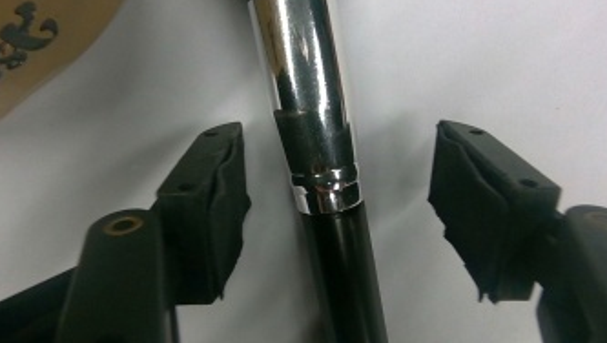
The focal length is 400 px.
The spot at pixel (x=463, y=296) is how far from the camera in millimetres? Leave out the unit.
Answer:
122
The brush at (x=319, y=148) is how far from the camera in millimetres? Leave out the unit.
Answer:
93
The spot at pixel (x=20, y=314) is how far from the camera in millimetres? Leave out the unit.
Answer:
62
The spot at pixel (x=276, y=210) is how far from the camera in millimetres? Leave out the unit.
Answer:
112
